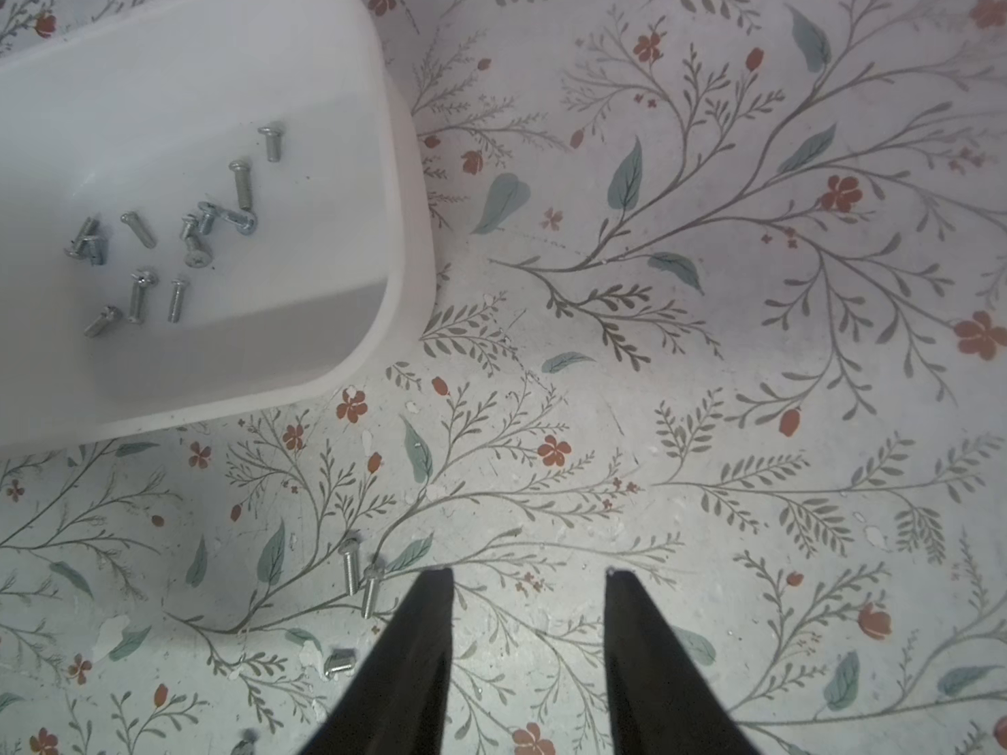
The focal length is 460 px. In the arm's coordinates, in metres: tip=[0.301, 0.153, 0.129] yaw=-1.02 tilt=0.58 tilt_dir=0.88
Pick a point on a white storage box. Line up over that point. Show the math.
White storage box: at (396, 150)
Going straight down, the gripper lands at: (580, 479)
Error right in the image: about -0.061 m
Error up in the image: about 0.118 m
Image right, in the arm's axes = (cos(yaw), sin(yaw)) = (cos(-1.02), sin(-1.02)) = (0.523, -0.852)
Image up, in the arm's axes = (-sin(yaw), cos(yaw)) = (0.852, 0.523)
Move = error right * image right + error up * image up = -0.061 * (0.523, -0.852) + 0.118 * (0.852, 0.523) = (0.069, 0.114) m
New position = tip + move = (0.301, 0.153) + (0.069, 0.114) = (0.370, 0.267) m
Distance to move = sqrt(0.069^2 + 0.114^2) = 0.133 m
Lined up to begin with (within 0.02 m)? 0.133 >= 0.02, so no
